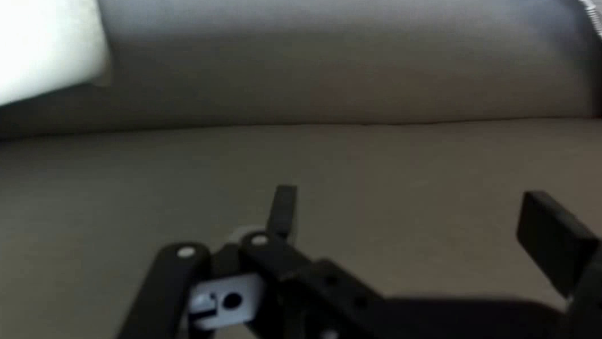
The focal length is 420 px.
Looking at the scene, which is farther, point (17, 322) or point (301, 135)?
point (301, 135)

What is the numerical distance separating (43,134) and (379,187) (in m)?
0.378

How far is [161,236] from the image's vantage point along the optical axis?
13.76 inches

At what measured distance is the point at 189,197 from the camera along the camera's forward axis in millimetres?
390

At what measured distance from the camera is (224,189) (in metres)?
0.400

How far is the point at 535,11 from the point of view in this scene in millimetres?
490

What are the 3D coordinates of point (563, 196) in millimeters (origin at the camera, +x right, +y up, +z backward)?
(270, -27, -415)

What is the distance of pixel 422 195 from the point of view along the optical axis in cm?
40.5

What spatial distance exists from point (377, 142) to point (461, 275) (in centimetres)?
19.3

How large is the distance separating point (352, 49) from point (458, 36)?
0.439 ft

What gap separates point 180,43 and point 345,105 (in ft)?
0.661

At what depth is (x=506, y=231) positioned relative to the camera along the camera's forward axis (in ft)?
1.212

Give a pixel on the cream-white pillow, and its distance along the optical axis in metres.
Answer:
(19, 28), 0.374 metres

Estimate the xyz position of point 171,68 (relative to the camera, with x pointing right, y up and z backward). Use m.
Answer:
(-0.140, 0.110, -0.461)

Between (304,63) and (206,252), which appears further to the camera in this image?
(304,63)

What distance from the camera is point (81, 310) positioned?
294mm

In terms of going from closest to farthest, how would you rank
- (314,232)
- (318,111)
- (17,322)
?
(17,322), (314,232), (318,111)

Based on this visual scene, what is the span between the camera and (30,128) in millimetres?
484
